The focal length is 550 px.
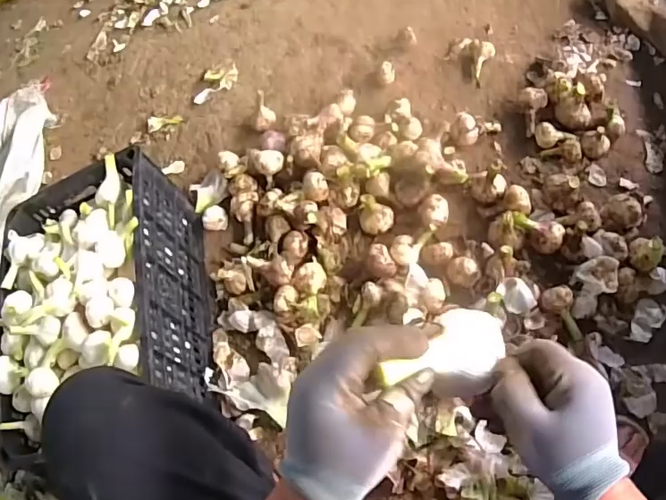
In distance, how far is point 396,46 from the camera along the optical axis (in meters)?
1.075

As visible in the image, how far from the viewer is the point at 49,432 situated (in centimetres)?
42.0

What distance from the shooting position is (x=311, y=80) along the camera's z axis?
3.480ft

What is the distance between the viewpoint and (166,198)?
870mm

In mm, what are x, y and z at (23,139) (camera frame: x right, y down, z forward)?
(-684, -271, 1057)

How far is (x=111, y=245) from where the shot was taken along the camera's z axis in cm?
73.0

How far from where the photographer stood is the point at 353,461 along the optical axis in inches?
12.07

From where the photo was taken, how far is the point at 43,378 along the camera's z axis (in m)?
0.650

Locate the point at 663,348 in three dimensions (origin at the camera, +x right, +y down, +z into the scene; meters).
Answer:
(0.492, 0.134, 0.707)

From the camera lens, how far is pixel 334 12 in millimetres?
1155

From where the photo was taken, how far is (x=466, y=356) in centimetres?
35.4

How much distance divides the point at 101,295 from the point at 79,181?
238mm

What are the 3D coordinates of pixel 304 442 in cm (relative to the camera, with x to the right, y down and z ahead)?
(-2.0, 11.5, 32.1)
